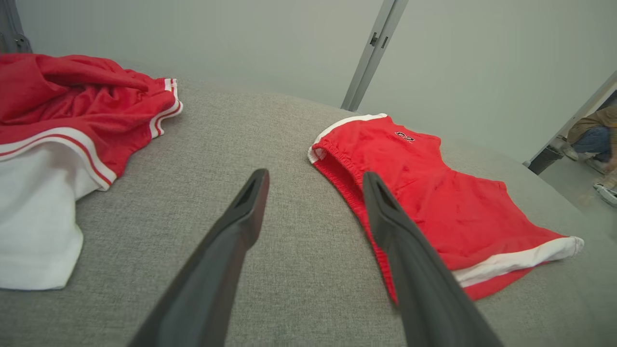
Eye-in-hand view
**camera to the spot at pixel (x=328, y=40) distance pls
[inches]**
26.6 inches

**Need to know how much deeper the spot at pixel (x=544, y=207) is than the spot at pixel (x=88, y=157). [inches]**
9.7 inches

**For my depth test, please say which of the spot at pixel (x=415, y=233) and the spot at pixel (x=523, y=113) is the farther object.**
the spot at pixel (x=523, y=113)

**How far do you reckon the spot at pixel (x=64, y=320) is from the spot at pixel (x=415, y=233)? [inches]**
7.7 inches

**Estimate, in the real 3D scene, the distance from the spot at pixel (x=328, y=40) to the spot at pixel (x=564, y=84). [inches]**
36.9 inches

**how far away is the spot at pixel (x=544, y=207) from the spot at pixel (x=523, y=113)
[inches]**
28.1 inches

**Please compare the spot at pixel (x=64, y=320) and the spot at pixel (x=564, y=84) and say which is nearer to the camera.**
the spot at pixel (x=64, y=320)

